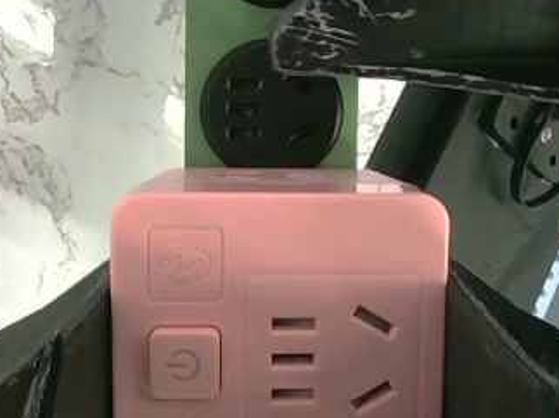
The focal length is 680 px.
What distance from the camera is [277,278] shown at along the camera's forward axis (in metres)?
0.117

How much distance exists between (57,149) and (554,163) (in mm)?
255

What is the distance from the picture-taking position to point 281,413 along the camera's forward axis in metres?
0.119

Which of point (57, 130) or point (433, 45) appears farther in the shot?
point (57, 130)

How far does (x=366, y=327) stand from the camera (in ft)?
0.389

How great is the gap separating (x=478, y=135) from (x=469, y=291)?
23.5 cm

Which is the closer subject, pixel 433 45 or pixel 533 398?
pixel 533 398

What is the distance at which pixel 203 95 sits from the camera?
172 mm

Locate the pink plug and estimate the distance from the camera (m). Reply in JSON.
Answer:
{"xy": [279, 284], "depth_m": 0.117}

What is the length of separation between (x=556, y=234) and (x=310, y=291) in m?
0.300

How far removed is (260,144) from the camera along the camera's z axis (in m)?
0.172

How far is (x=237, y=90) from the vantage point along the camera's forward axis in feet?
0.561

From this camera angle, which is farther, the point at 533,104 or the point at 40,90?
the point at 533,104

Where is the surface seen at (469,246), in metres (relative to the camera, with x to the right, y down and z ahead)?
(0.096, 0.019, 0.342)

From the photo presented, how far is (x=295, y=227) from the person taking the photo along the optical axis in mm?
116

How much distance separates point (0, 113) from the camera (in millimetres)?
213

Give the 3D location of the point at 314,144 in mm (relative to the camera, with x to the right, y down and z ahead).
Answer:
(9, -17, 173)
